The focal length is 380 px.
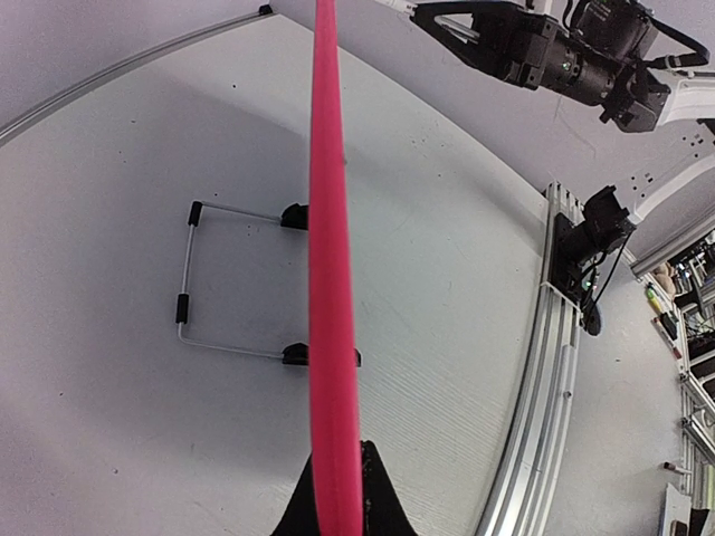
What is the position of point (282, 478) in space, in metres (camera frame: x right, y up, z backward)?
(-0.057, -0.187, -0.288)

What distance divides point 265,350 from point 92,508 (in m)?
0.217

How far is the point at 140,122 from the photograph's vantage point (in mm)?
418

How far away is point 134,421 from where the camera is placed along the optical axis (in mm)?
263

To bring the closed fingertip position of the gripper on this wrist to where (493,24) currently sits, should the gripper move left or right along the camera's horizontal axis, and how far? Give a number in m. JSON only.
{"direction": "right", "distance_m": 0.118}

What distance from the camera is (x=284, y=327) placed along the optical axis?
362 millimetres

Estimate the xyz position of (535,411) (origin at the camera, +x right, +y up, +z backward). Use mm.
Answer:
(238, -190, -417)

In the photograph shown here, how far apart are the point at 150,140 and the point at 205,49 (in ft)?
0.817

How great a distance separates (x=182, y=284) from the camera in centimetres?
34.2

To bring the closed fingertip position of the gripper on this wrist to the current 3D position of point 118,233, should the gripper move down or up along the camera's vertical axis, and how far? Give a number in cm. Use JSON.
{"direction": "up", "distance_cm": 8.0}

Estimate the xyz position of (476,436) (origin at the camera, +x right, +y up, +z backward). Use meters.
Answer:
(0.143, -0.195, -0.378)

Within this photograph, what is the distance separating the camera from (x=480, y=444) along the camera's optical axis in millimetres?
374

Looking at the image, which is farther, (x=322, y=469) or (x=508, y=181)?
(x=508, y=181)

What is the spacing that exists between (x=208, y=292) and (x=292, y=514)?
12.27 inches

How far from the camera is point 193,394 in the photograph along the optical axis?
0.296 metres

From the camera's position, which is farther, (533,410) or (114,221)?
(533,410)

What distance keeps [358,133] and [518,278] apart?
13.11 inches

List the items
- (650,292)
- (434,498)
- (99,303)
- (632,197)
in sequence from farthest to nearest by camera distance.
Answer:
(650,292)
(632,197)
(434,498)
(99,303)

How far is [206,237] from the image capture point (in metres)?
0.377

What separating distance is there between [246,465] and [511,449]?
295 millimetres

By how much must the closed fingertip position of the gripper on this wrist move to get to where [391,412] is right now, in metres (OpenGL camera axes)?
(0.043, -0.099, -0.264)

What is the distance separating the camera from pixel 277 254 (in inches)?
15.78

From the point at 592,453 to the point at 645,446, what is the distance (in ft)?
0.607

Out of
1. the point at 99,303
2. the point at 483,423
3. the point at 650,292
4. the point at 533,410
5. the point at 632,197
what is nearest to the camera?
the point at 99,303

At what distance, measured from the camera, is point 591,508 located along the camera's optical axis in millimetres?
372

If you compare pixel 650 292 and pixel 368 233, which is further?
pixel 650 292

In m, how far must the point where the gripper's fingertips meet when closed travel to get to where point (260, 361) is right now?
0.258
